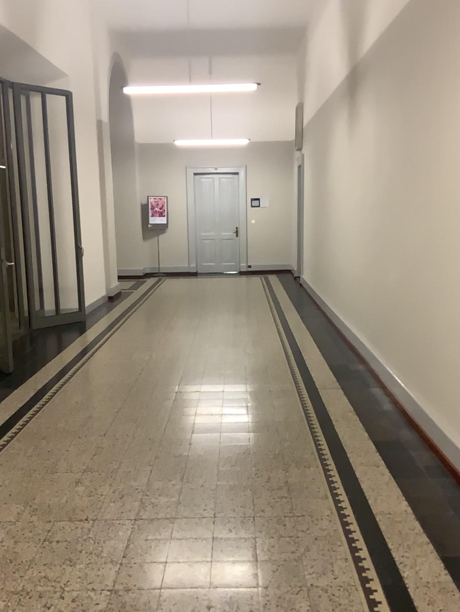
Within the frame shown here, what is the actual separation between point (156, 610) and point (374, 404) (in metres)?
2.88

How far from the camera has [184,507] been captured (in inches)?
132

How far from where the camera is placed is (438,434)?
13.2 ft

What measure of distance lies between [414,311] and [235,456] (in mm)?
1691

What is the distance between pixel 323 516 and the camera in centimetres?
321

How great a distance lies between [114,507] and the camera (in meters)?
3.36

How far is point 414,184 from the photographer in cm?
455

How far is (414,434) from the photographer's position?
4.30 meters

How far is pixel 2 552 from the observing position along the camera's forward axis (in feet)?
9.69

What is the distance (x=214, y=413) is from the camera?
4.77m

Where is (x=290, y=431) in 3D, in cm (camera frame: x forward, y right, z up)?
(438, 41, -86)

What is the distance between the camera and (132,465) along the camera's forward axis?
3.89 m

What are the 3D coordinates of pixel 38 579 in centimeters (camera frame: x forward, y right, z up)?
(272, -80, -115)

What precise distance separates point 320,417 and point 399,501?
4.41 feet

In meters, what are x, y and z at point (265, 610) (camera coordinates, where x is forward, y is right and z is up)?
(2.50, 0.14, -1.18)
